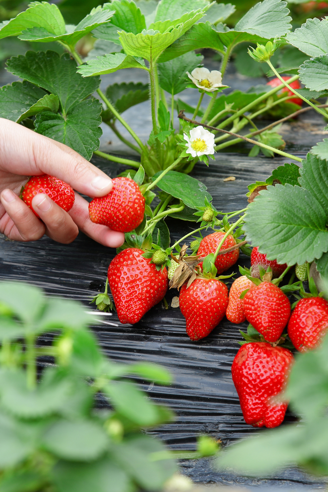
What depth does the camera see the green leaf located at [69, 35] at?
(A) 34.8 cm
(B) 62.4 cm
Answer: A
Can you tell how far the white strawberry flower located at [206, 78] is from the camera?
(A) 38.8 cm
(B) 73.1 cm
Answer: A
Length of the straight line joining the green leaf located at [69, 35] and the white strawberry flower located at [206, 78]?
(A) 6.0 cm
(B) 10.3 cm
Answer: B
